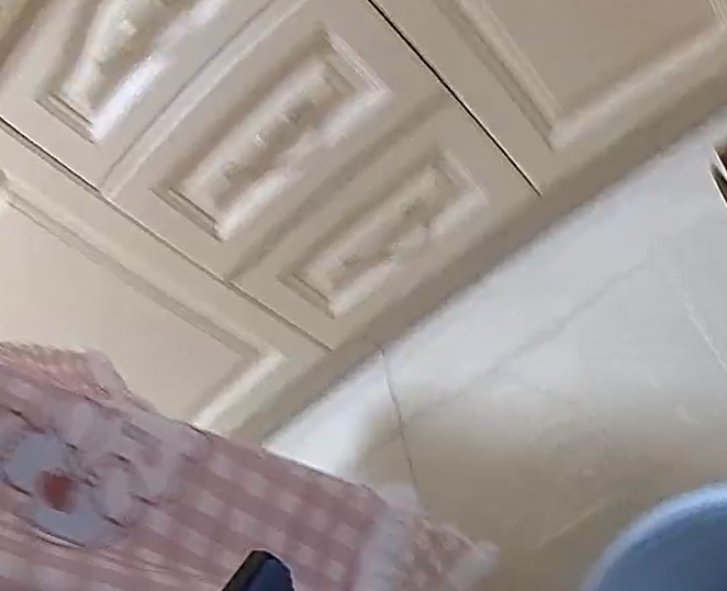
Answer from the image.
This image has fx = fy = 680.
Q: Need to know the nearer one: pixel (726, 81) or pixel (153, 347).
A: pixel (726, 81)
Q: Depth of pixel (258, 490) from the viewer?
A: 0.386 m
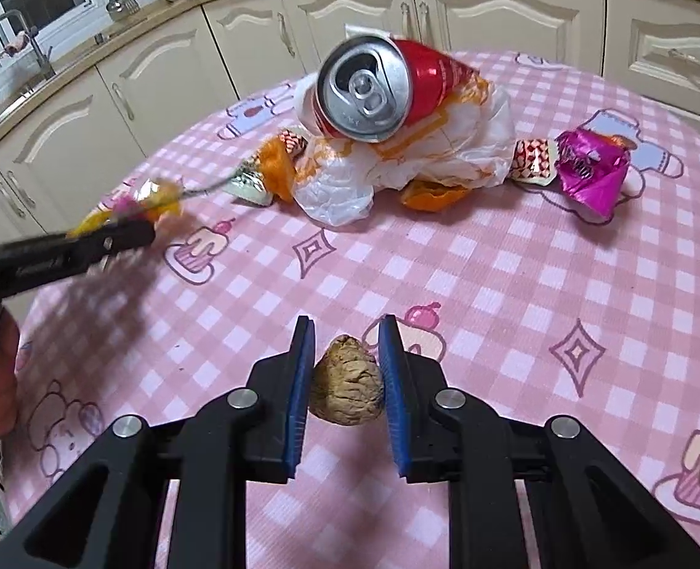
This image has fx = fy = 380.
Q: Need to know the nearer one: pixel (252, 474) or pixel (479, 157).
A: pixel (252, 474)
Q: Depth of pixel (297, 143) from the viewer?
A: 0.218 m
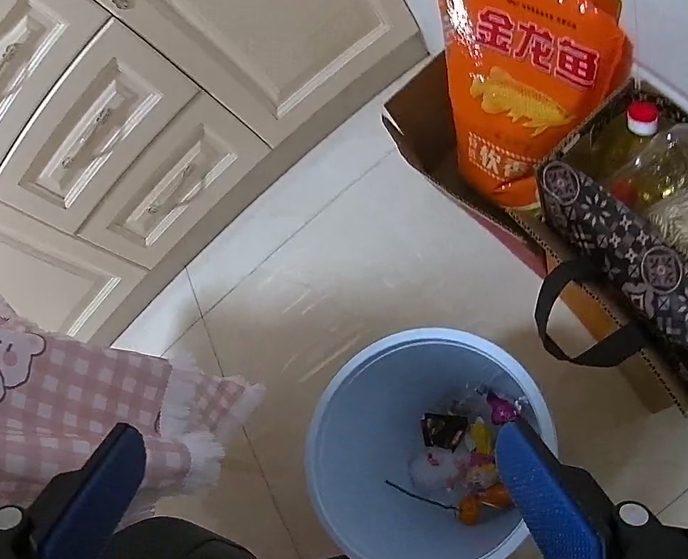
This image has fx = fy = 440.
Q: Need to know the nearer one: pixel (253, 39) or pixel (92, 527).
A: pixel (92, 527)
Q: Depth of pixel (607, 75) from the viewer?
A: 0.368 m
